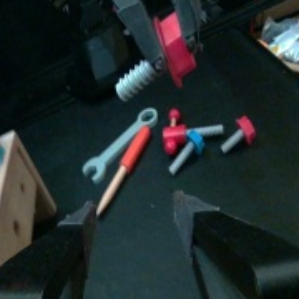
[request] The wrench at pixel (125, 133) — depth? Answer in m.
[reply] 0.520 m
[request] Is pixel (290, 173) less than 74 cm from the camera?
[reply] yes
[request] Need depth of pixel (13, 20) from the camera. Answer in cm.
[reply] 72.3 cm
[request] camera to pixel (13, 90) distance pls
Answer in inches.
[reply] 31.0 in
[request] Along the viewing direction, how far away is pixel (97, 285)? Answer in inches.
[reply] 13.9 in
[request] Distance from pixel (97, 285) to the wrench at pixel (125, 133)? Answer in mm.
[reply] 236 mm
